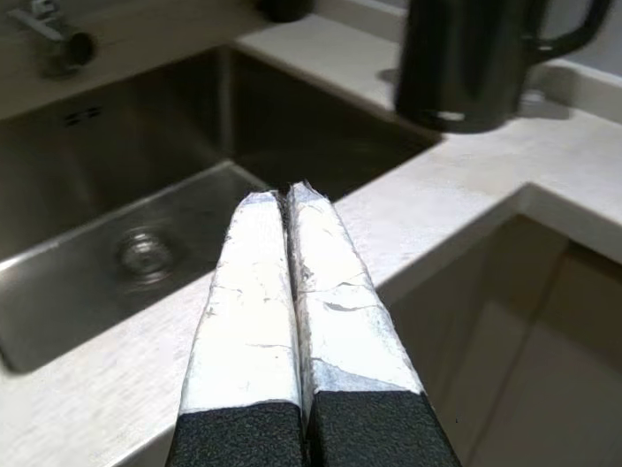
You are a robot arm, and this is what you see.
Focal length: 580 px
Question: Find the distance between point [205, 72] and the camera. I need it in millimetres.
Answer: It's 796 millimetres away.

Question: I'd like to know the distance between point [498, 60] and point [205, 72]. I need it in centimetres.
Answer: ~38.3 centimetres

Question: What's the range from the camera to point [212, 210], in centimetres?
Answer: That's 80.8 centimetres.

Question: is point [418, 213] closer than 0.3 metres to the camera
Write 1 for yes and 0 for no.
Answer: 0

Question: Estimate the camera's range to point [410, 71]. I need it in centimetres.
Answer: 65.9 centimetres, roughly.

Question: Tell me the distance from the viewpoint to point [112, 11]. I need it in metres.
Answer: The depth is 0.787 metres.

